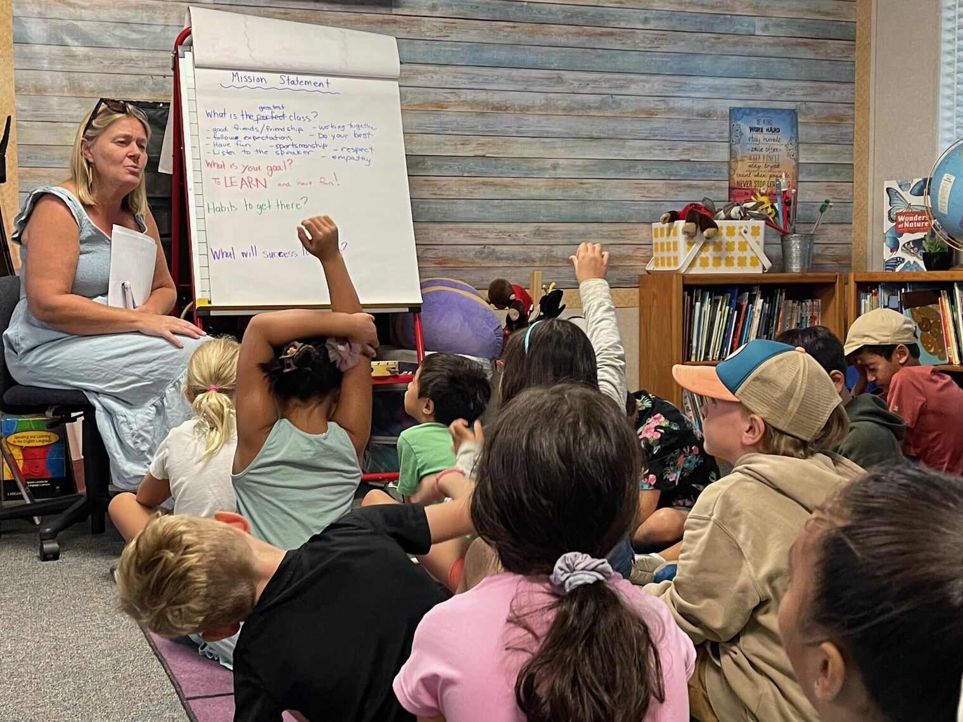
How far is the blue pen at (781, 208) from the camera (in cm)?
453.3
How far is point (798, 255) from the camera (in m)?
4.461
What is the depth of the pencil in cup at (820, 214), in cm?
456.6
